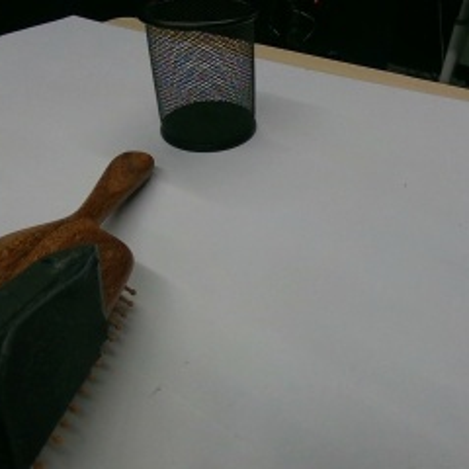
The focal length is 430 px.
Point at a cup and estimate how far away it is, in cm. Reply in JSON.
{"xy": [200, 30], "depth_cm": 28.0}
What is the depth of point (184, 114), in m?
0.325
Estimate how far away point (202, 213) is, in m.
0.284
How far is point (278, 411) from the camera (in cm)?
18.3
